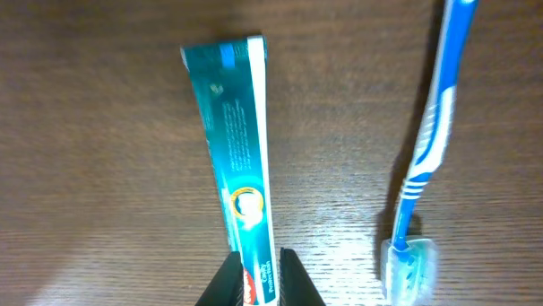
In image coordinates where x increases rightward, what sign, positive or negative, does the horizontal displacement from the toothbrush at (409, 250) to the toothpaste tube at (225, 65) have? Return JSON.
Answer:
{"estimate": "negative"}
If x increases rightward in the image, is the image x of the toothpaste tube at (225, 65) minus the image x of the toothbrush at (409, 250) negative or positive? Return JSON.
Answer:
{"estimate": "negative"}
